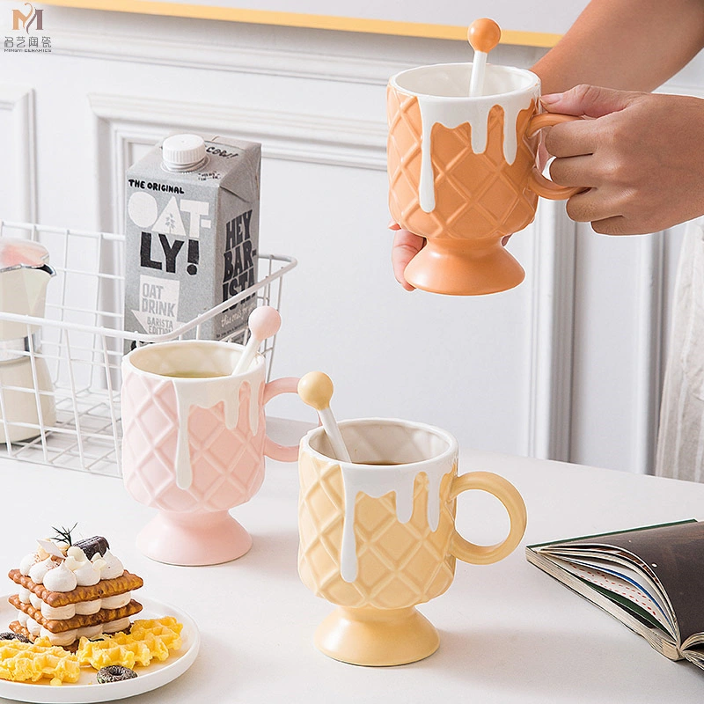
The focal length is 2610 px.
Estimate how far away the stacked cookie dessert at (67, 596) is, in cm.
158.3
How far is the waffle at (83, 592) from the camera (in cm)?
158.2
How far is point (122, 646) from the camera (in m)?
1.570
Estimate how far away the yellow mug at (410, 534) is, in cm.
157.6
